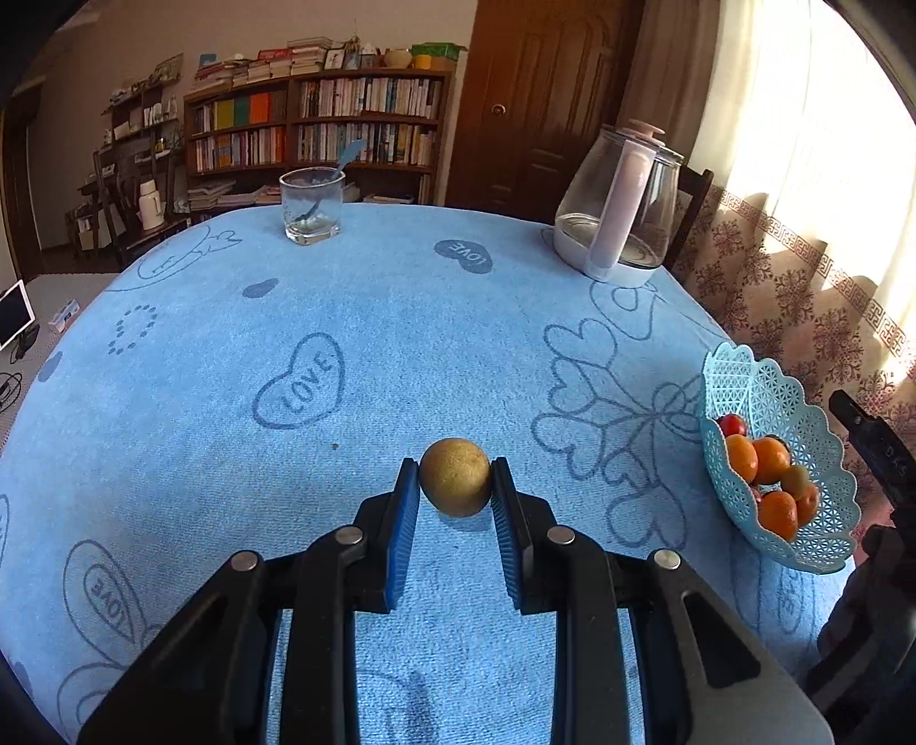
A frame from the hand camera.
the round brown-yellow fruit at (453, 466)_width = 2.3cm
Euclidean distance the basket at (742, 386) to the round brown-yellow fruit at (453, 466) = 30.2cm
